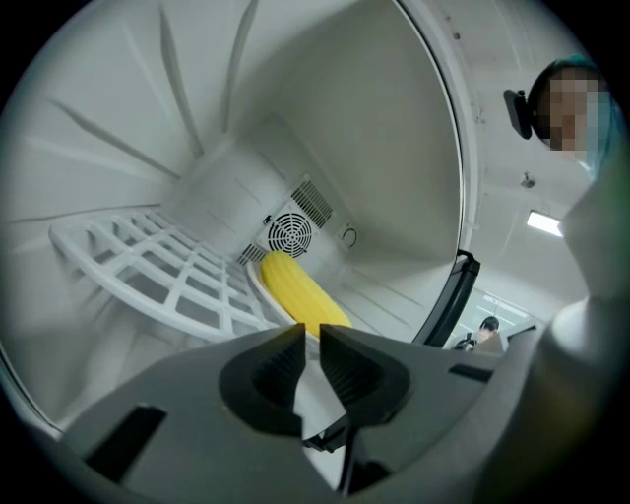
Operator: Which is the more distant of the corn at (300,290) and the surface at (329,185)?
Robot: surface at (329,185)
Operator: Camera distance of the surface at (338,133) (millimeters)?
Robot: 166
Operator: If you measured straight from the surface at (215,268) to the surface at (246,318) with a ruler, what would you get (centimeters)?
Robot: 6.2
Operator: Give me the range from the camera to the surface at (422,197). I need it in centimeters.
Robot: 16.7
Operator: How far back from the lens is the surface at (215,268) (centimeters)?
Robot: 13.3
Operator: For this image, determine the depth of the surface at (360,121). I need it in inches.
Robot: 5.2
